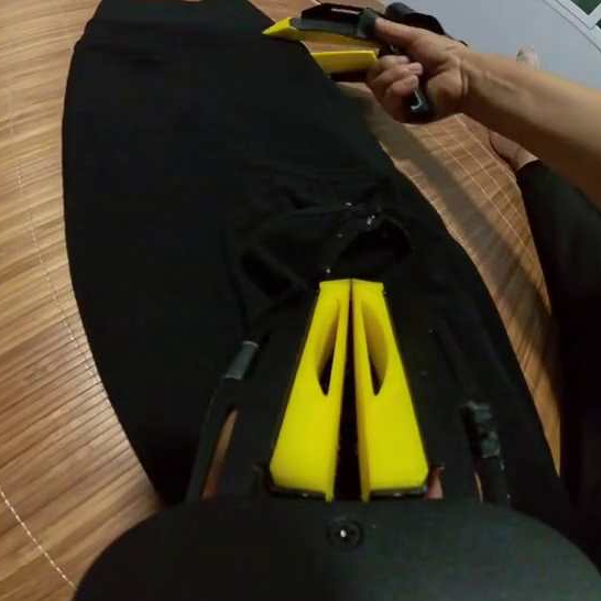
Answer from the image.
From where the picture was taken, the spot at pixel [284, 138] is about 9.1 inches away.
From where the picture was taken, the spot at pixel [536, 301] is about 13.5 inches away.
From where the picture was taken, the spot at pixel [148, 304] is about 6.2 inches away.
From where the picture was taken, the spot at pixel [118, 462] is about 5.2 inches away.
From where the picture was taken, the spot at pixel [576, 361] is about 11.0 inches away.
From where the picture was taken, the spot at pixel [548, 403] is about 10.5 inches away.
